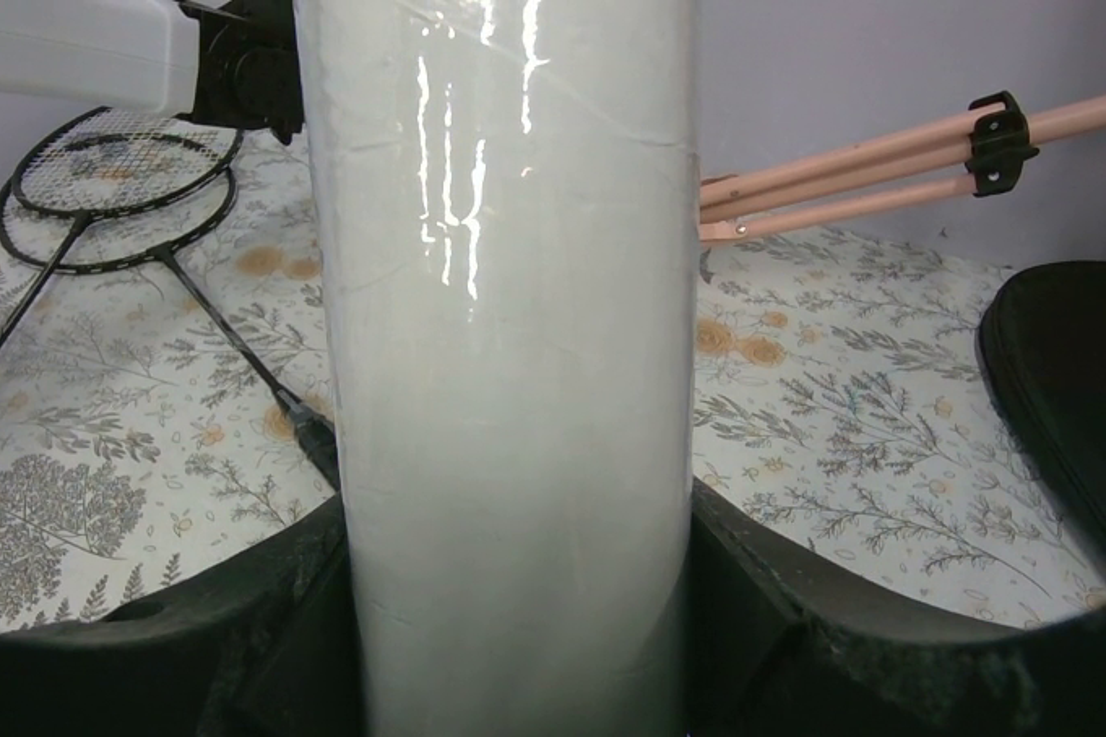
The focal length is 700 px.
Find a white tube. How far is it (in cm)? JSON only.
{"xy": [502, 150], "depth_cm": 8.3}
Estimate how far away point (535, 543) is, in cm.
9.2
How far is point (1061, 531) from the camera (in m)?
0.394
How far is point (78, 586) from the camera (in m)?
0.376
